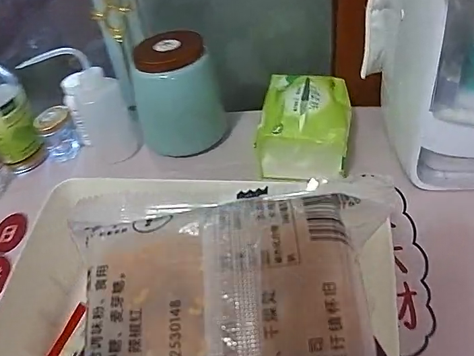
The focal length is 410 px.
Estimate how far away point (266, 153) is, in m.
0.451
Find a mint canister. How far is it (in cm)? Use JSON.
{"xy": [176, 89], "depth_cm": 44.2}
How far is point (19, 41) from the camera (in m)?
0.495
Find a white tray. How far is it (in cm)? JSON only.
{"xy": [46, 286], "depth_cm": 36.8}
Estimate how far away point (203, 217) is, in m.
0.100
